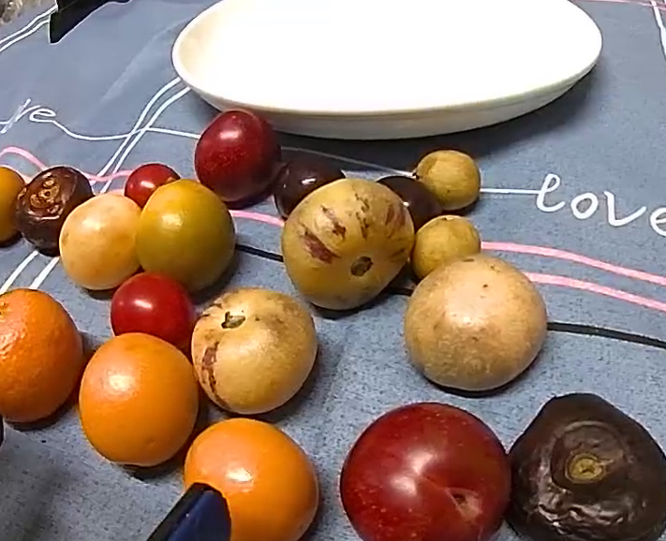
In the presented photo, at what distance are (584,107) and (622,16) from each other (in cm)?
15.5

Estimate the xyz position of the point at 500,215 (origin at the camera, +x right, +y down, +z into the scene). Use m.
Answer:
(0.068, -0.023, 0.229)

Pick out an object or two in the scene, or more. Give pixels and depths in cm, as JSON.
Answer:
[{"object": "dark wrinkled fruit", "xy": [588, 478], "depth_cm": 12.4}, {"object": "red plum", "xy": [425, 486], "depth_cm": 11.9}]

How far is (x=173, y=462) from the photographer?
0.168 meters

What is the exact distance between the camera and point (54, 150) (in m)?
0.320

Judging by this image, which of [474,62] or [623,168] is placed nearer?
[623,168]

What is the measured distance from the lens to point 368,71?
0.331 meters

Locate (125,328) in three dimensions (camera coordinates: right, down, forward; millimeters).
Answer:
(-70, 18, 184)

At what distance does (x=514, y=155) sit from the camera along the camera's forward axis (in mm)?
258

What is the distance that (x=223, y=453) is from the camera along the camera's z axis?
137 millimetres

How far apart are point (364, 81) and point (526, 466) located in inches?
9.77

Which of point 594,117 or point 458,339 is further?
point 594,117

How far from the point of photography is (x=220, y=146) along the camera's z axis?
0.788ft

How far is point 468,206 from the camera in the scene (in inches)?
9.29

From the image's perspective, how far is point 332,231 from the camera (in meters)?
0.179

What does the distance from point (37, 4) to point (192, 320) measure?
5.158 ft

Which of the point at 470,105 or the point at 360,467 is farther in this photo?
the point at 470,105
